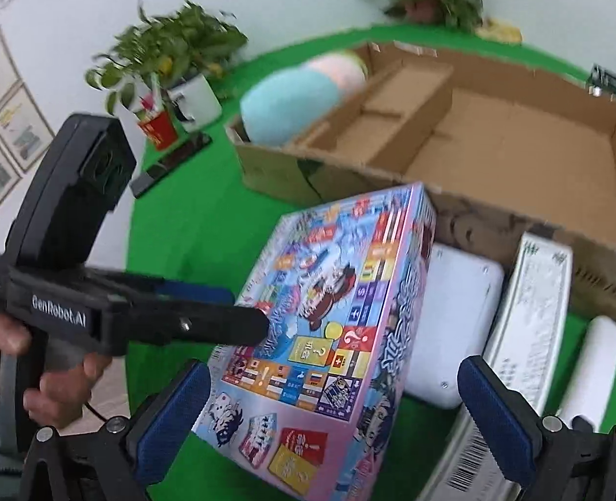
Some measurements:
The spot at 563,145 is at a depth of 255 millimetres.
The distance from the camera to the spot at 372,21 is 940 millimetres.
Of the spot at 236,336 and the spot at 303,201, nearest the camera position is the spot at 236,336.
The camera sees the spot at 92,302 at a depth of 88 millimetres.
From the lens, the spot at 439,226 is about 203 millimetres away.
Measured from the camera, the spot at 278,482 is 104 millimetres away.
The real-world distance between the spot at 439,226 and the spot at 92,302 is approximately 212 millimetres.
